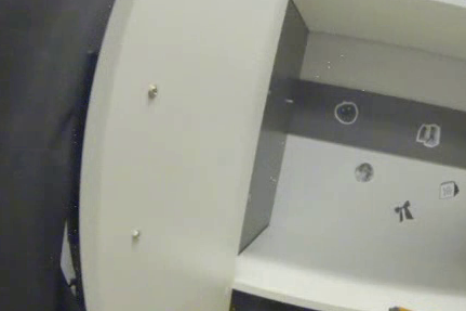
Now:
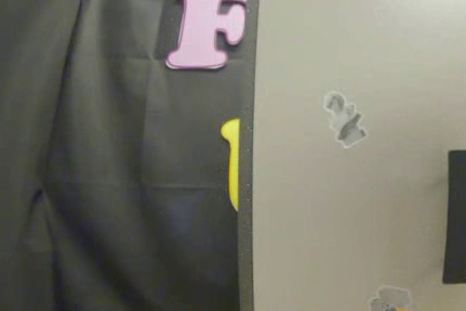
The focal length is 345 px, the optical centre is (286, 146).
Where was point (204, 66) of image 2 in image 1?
hidden
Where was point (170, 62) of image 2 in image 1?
hidden
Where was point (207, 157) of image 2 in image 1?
hidden
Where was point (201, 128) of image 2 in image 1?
hidden
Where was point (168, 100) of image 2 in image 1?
hidden
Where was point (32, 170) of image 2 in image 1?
[70, 91]
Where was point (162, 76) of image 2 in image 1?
hidden
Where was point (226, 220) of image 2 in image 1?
hidden
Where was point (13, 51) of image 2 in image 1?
out of view
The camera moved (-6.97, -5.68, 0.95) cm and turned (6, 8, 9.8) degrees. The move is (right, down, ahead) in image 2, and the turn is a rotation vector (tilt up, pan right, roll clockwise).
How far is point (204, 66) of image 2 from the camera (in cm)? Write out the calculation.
Same point in image 1: hidden, so can't triangulate
Estimated depth ≈ 104.2 cm
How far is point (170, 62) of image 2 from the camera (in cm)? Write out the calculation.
Same point in image 1: hidden, so can't triangulate
Estimated depth ≈ 102.9 cm
